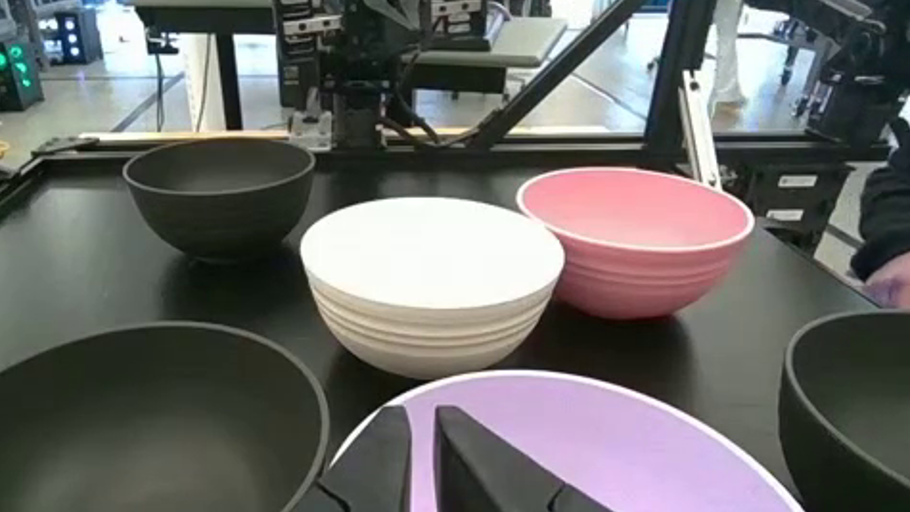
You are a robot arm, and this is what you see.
When the pink bowl at (652,231) and the black top bowl at (878,380) are compared, the object closer to the robot's fingertips is the black top bowl.
Taking the black top bowl at (878,380) as reference, the lavender bowl at (635,451) appears on the left side in the photo.
the depth move for the lavender bowl at (635,451) to reach the pink bowl at (652,231), relative to the camera, is farther
the depth move for the white bowl at (422,259) to reach the lavender bowl at (635,451), relative to the camera, is closer
In this shot, the vertical image direction of the lavender bowl at (635,451) with respect to the pink bowl at (652,231) is down.
